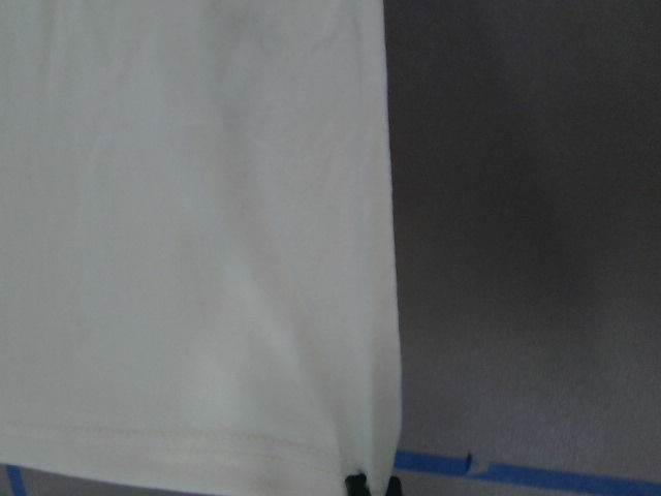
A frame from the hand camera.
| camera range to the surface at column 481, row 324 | 7.8 inches |
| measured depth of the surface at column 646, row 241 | 7.0 inches |
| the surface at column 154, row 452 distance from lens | 9.7 inches |
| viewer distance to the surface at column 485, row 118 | 7.1 inches |
